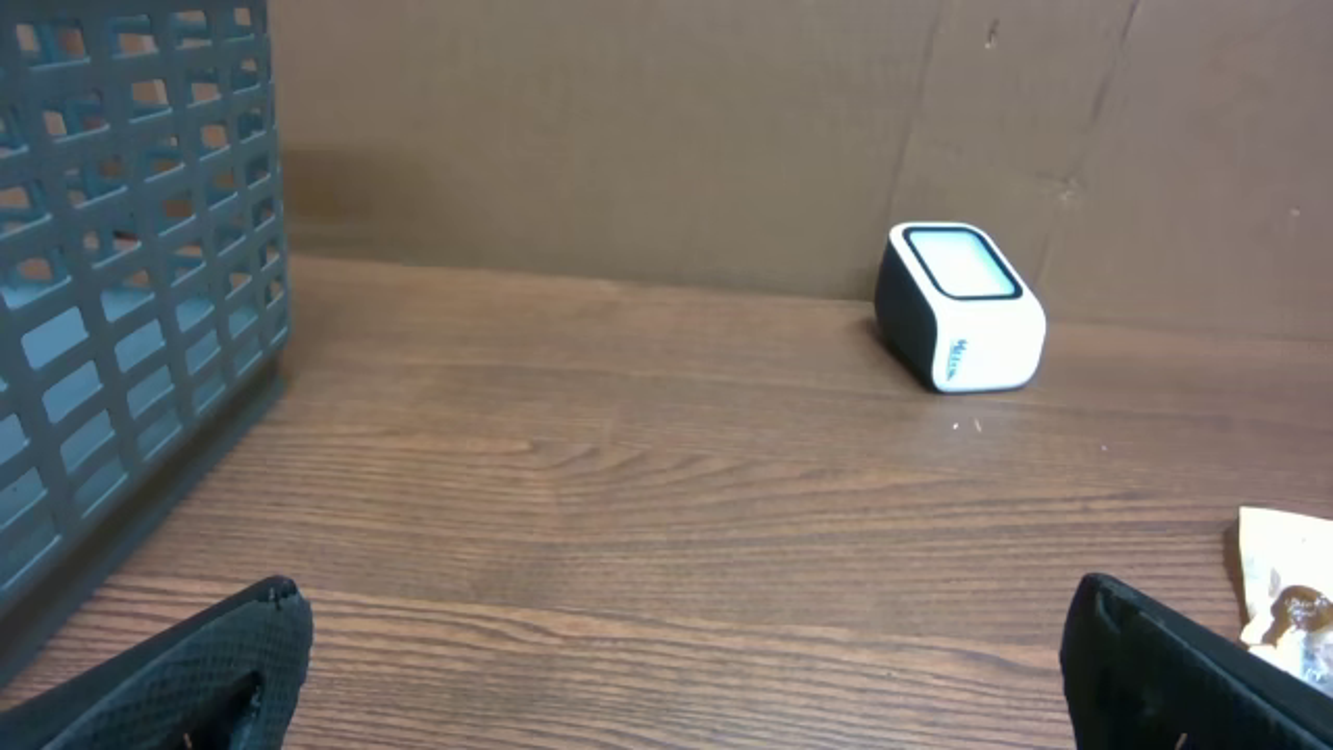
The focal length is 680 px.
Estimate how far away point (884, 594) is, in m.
0.33
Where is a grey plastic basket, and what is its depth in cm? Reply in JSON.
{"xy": [140, 173], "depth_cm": 27.0}
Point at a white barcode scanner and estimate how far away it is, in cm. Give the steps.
Position in the image: (961, 315)
Edges: (875, 308), (1042, 308)
Size in the image = 1042 - 875 = 167 px
Real size: about 12.2 cm
Distance from the camera = focal length * real size / size in the image = 680 * 12.2 / 167 = 49.7 cm
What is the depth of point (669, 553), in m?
0.34
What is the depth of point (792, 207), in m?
0.59
